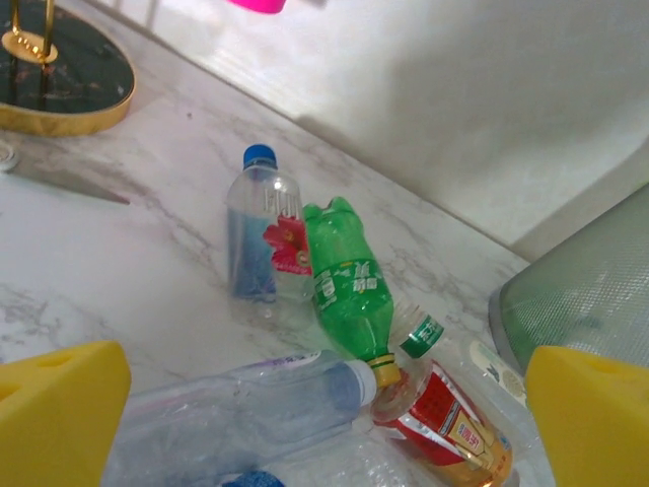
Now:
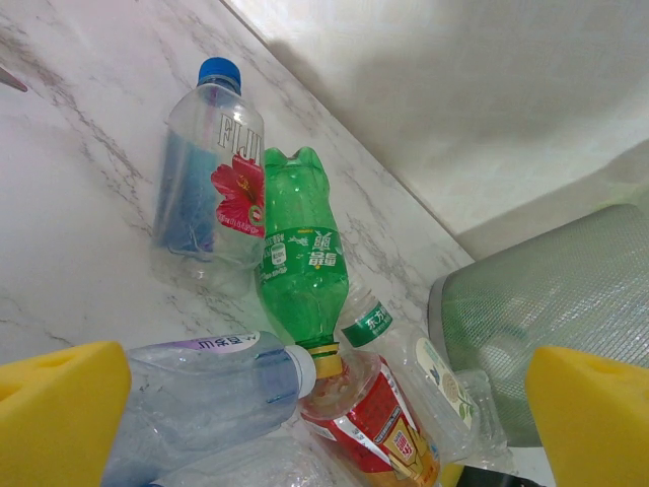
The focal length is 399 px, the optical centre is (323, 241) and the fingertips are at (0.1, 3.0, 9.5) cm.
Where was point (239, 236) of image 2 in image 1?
[292, 277]
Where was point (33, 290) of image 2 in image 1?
[152, 341]
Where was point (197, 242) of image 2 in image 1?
[260, 286]
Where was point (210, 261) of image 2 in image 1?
[274, 301]
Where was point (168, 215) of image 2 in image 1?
[236, 271]
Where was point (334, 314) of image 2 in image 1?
[384, 329]
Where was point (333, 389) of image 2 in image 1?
[397, 395]
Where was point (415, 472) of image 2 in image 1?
[486, 461]
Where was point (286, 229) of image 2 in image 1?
[330, 266]
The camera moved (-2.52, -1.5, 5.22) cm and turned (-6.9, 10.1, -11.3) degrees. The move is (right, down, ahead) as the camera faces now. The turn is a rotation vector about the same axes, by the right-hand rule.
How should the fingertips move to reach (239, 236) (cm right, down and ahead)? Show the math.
Match in image 1: (292, 277)
Lens distortion: small
Without the rotation = (292, 277) rotated by (6.9, -10.1, 11.3) degrees = (218, 215)
Parallax in x = 218 - 239 = -21 px
Pixels from centre = 218 - 323 = -105 px
Depth = (focal length × move right - pixels from centre × move ahead) / parallax = (399 × (-2.52) - (-105) × 5.22) / (-21) = (-1005.48 - (-548.1)) / (-21) = -457.38 / (-21) = 21.8 cm
Right of the camera = (x - centre x) × depth / focal length = (239 - 323) × 21.8 / 399 = -4.6 cm
Down from the camera = (y - centre y) × depth / focal length = (236 - 241) × 21.8 / 399 = -0.3 cm
Offset = (right, down, depth) - fingertips = (-4.6, -0.3, 21.8) - (0.1, 3.0, 9.5) = (-4.7, -3.3, 12.3) cm
Would the fingertips close on that exact spot? no
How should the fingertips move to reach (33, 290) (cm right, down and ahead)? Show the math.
Match in image 1: (152, 341)
Lens distortion: small
Without the rotation = (152, 341) rotated by (6.9, -10.1, 11.3) degrees = (52, 254)
Parallax in y = 254 - 290 = -36 px
Pixels from centre = 254 - 241 = 13 px
Depth = (focal length × move down - pixels from centre × move ahead) / parallax = (399 × (-1.5) - 13 × 5.22) / (-36) = (-598.5 - 67.86) / (-36) = -666.36 / (-36) = 18.5 cm
Right of the camera ≈ -13.6 cm
Down from the camera ≈ 2.3 cm
Offset = (right, down, depth) - fingertips = (-13.6, 2.3, 18.5) - (0.1, 3.0, 9.5) = (-13.7, -0.7, 9.0) cm
Would the fingertips close on that exact spot? no
